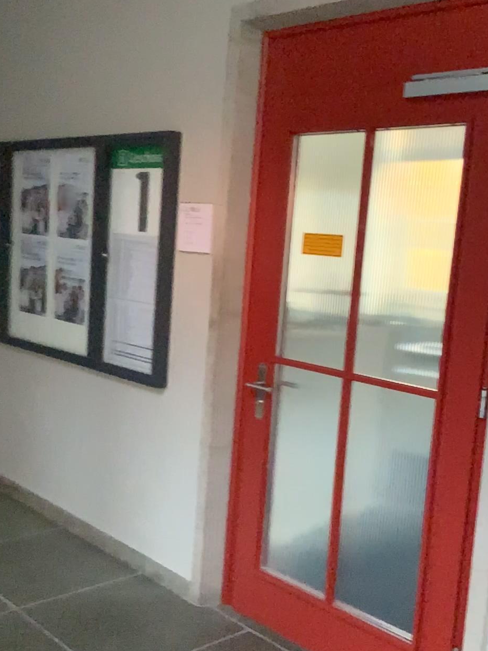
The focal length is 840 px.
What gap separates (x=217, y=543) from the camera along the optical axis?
3547 mm

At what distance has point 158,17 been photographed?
12.1 ft

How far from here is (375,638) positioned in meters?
2.99

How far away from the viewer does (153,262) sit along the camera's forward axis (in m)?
3.72

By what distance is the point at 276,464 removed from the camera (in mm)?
3564

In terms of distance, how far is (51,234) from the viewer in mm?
4352

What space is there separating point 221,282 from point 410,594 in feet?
4.55

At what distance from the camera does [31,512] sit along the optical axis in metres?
4.48

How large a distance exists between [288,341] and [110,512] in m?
1.21

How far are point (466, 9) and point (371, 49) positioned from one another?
394 millimetres

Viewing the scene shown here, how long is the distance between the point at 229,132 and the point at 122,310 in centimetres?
104

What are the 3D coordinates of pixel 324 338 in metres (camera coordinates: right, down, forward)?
(0.39, 0.06, 4.12)

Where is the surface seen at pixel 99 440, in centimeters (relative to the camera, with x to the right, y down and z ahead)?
(-72, 57, 413)

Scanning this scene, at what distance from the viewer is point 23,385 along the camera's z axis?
461cm

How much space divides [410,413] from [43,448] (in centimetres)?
217

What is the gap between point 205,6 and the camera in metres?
3.48

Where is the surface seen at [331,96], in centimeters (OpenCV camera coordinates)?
(32, -84, 311)
